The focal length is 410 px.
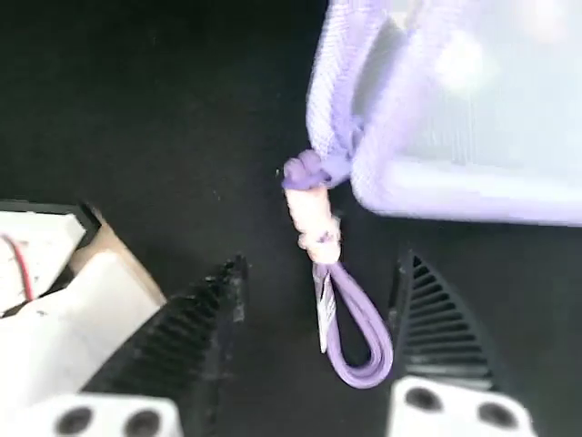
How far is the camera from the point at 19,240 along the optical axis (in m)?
0.161

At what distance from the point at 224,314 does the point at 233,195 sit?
0.074 m

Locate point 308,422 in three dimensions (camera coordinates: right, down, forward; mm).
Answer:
(6, 113, 228)

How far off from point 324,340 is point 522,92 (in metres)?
0.141

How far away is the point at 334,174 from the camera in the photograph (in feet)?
0.500

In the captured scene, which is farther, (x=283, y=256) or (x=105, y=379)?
(x=283, y=256)

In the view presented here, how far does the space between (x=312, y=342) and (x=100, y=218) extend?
0.379 feet

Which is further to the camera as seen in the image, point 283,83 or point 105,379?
point 283,83

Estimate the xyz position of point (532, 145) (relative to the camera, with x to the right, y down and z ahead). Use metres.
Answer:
(0.101, -0.032, 0.177)

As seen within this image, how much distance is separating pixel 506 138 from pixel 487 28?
0.046 metres

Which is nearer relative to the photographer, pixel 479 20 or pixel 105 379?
pixel 105 379

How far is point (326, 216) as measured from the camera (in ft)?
0.549

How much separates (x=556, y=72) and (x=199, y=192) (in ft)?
0.507

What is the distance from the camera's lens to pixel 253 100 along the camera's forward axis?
16.2 centimetres

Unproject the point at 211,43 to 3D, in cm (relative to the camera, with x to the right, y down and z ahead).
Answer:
(-3.2, -6.6, 15.4)

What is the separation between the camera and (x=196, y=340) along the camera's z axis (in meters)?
0.099

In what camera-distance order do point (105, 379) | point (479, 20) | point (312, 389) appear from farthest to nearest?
point (312, 389), point (479, 20), point (105, 379)

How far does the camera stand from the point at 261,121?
16.5 centimetres

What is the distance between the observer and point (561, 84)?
169mm

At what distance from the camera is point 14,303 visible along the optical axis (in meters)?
0.162

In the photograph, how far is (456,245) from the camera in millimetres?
194

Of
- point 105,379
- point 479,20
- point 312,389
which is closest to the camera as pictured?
point 105,379

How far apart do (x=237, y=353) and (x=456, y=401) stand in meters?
0.147
